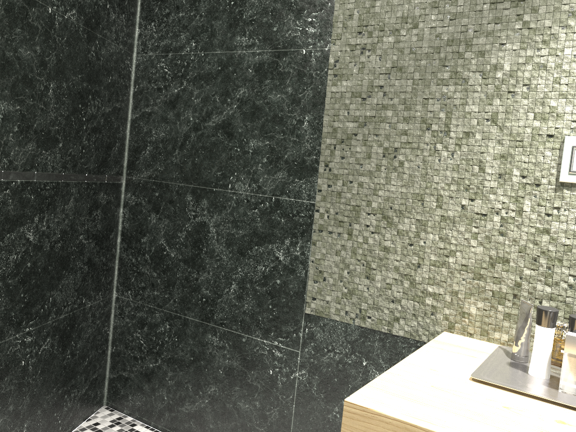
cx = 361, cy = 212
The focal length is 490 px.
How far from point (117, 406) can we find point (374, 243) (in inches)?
60.2

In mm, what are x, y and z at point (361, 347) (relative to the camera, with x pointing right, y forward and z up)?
(-2, 1682, -462)

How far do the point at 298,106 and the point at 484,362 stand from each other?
1.09 meters

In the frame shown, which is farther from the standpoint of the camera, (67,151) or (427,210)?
(67,151)

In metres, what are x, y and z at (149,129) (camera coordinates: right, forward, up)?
(-0.94, 2.17, 0.36)

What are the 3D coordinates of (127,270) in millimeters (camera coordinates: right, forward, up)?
(-1064, 2231, -266)

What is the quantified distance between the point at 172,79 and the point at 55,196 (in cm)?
68

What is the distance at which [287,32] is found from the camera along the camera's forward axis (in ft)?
6.00

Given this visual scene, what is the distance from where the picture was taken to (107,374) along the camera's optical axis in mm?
2292

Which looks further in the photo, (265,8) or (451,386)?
(265,8)

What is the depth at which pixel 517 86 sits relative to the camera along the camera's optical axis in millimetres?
1444

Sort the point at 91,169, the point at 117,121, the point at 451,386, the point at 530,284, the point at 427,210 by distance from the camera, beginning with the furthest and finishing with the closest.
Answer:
the point at 117,121 → the point at 91,169 → the point at 427,210 → the point at 530,284 → the point at 451,386

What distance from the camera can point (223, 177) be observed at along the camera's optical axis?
1971 millimetres

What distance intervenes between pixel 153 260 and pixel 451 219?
53.6 inches

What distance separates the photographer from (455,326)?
1526 mm

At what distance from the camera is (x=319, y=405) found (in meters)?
1.76

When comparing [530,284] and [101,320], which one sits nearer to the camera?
[530,284]

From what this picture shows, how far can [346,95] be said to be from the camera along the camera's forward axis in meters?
1.71

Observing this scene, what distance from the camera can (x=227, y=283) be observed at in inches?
77.1

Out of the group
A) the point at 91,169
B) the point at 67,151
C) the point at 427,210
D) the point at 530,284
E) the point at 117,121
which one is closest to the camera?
the point at 530,284

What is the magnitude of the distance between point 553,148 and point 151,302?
5.75 ft

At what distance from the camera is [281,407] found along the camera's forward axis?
1.83 m

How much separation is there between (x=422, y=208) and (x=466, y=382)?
60 cm
